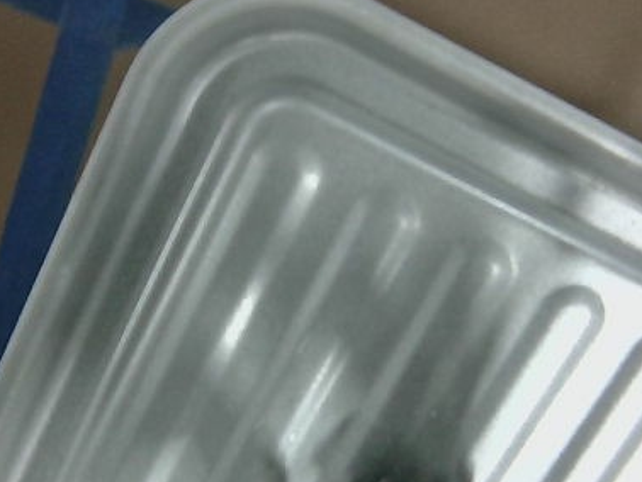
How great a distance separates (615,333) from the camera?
149mm

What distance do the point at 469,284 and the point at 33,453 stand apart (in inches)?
3.59

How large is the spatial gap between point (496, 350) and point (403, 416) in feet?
0.073

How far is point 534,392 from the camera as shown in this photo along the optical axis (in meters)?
0.152

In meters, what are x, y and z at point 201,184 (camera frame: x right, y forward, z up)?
(-0.021, 0.142, 0.010)

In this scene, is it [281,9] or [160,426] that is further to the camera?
[160,426]

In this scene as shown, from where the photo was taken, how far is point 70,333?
14.7cm

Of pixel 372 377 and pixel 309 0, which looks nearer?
pixel 309 0

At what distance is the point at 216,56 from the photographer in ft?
0.438

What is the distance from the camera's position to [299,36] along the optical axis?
0.133 metres

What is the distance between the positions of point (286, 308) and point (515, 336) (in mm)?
44

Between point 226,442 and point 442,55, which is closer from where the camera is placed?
point 442,55

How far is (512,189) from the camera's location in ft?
0.467

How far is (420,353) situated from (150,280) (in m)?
0.053

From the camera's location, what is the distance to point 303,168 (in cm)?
14.2

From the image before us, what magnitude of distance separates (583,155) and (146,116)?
0.248 feet

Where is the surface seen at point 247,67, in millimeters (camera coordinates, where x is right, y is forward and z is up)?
(-13, 136, 30)

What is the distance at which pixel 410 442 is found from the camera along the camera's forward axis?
15.4 centimetres

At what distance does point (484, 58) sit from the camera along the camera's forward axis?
0.139 meters

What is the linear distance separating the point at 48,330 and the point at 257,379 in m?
0.040

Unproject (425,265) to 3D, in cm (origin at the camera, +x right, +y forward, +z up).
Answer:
(1.9, 14.6, -0.5)
